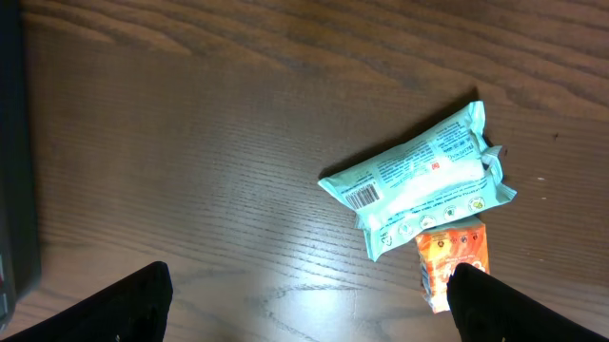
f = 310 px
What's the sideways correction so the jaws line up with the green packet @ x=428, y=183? 9.1 cm right, roughly.
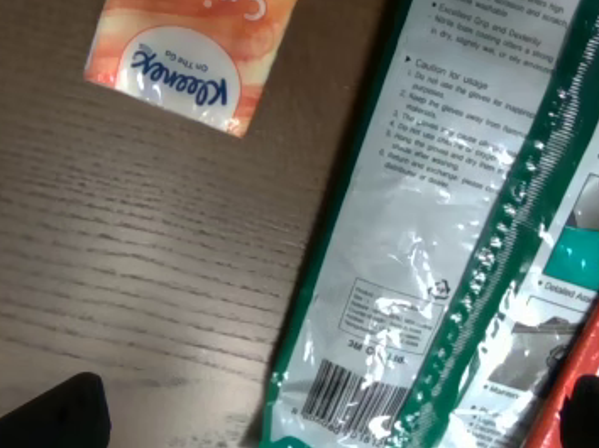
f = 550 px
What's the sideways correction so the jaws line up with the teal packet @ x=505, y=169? 6.0 cm right, roughly.
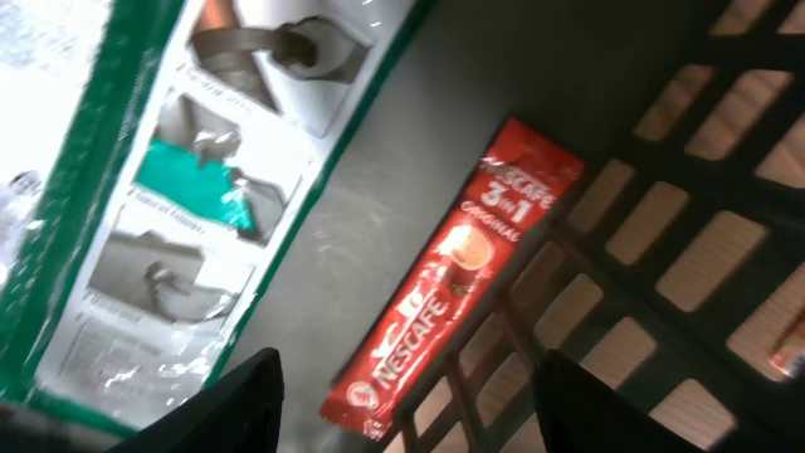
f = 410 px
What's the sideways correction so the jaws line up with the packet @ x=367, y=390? 1.6 cm left, roughly.
